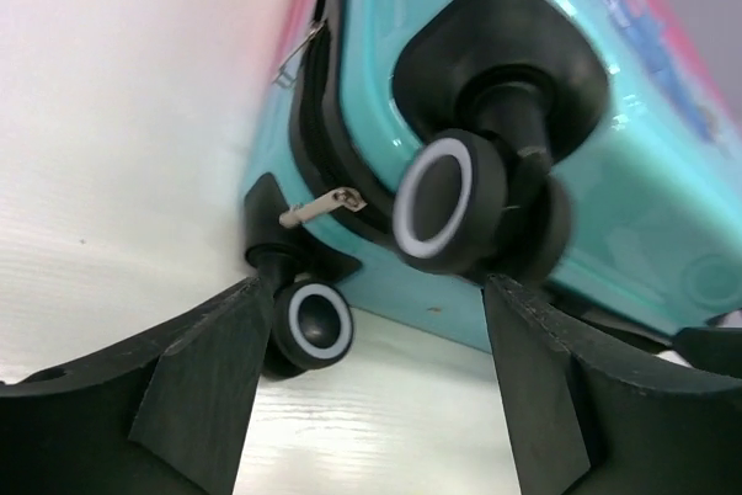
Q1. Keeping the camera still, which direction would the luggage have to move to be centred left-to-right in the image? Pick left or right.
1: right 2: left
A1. 2

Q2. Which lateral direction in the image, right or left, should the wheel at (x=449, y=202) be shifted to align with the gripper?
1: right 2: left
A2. 2

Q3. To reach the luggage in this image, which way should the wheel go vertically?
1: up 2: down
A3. 1

